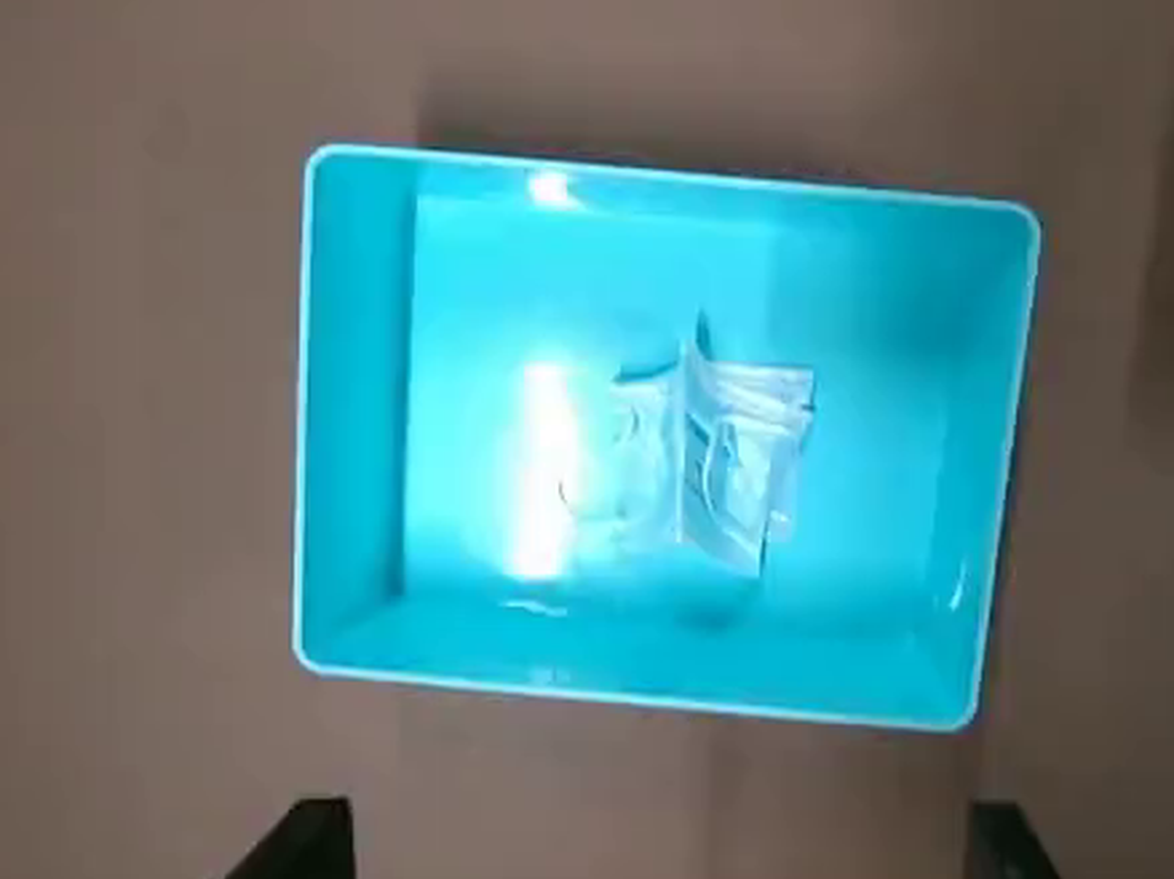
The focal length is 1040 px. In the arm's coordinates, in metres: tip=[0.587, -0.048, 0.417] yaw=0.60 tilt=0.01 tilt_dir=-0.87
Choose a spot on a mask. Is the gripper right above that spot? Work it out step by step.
Mask: pixel (688, 452)
Spot straight below the gripper: (718, 471)
Offset right in the image ≈ -0.016 m
Offset up in the image ≈ 0.010 m
Image right, in the arm's axes = (cos(yaw), sin(yaw)) = (cos(0.60), sin(0.60)) = (0.825, 0.565)
Image up, in the arm's axes = (-sin(yaw), cos(yaw)) = (-0.565, 0.825)
Move = offset right · image right + offset up · image up = -0.016 · (0.825, 0.565) + 0.010 · (-0.565, 0.825) = (-0.019, -0.001) m
Target = tip + move = (0.587, -0.048) + (-0.019, -0.001) = (0.568, -0.049) m
Length of the move = √((-0.019)² + (-0.001)²) = 0.019 m
Lined up (within 0.02 m)? 0.019 < 0.02, so yes
